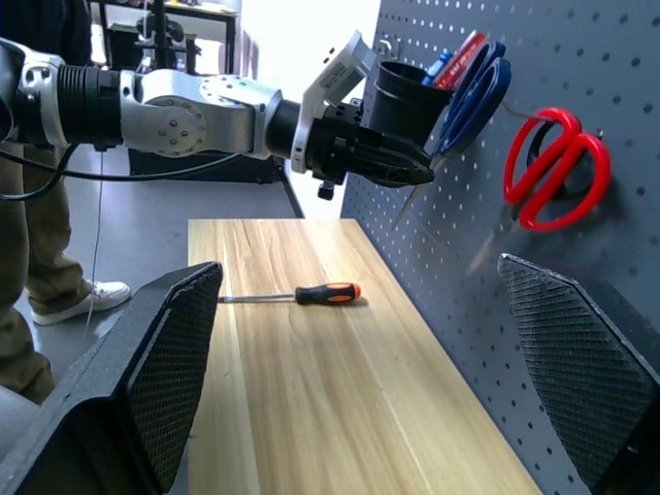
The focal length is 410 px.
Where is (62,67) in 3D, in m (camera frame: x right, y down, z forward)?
(-0.191, -0.129, 0.293)

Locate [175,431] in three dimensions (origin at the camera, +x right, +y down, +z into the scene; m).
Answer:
(-0.027, 0.033, 0.072)

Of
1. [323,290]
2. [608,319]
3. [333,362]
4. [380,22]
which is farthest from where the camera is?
[380,22]

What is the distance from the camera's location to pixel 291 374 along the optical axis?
42.0 cm

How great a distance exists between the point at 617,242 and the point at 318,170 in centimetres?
22.6

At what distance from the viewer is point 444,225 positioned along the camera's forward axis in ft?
1.593

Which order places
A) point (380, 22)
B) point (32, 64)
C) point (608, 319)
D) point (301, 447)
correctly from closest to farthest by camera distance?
point (608, 319) < point (32, 64) < point (301, 447) < point (380, 22)

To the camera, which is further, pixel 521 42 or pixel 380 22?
pixel 380 22

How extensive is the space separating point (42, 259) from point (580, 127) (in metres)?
1.255

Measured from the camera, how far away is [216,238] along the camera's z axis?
633 mm

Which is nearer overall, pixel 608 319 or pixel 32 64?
pixel 608 319

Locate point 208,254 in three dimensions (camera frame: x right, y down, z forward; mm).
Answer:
(-170, 13, 594)

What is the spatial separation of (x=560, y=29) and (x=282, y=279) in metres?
0.409

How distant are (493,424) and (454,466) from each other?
0.247 feet

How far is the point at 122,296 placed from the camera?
1331 millimetres

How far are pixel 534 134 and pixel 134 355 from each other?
35.5cm

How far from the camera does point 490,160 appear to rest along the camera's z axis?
0.397m

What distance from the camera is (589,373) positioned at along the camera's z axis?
7.1 centimetres

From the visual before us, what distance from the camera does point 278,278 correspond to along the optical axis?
1.848 ft

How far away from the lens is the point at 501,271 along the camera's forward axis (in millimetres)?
105

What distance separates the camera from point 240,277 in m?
0.552

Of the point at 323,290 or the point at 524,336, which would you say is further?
the point at 323,290

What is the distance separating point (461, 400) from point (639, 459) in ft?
1.295
